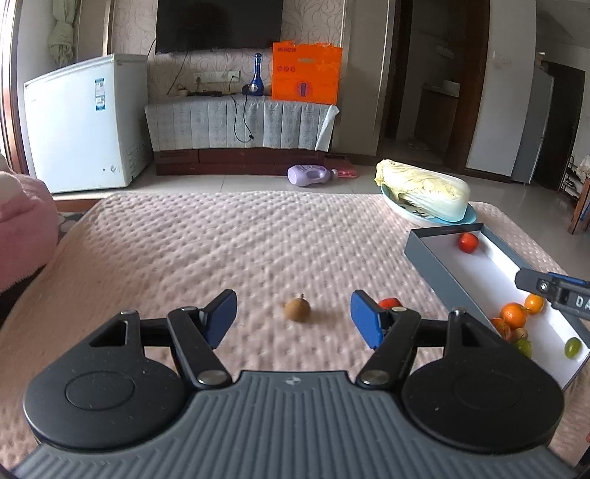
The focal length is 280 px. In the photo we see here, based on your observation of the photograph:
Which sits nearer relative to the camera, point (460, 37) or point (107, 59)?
point (107, 59)

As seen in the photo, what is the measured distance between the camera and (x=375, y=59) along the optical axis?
1761 millimetres

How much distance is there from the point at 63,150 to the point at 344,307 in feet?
6.461

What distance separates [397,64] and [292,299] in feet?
11.626

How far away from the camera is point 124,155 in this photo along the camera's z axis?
1.458m

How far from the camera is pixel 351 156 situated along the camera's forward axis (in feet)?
7.103

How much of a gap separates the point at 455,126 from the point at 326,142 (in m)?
1.639

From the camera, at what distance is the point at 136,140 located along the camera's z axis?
1587mm

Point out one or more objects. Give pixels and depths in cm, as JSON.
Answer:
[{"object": "napa cabbage", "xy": [423, 189], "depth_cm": 46.7}, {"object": "pink quilted bedspread", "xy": [229, 251], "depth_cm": 37.0}]

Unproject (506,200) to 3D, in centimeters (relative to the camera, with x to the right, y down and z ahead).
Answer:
(202.6, -29.2, 203.6)

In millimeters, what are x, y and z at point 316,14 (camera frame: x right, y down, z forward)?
(170, -1610, 1569)

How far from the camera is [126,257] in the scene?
330 millimetres

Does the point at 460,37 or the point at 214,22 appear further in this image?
the point at 460,37

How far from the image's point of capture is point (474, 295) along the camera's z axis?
0.310 m

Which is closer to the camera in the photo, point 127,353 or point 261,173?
point 127,353

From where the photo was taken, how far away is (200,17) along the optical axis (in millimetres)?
1441

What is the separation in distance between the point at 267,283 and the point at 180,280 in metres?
0.107

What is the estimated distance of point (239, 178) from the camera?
5.794 ft
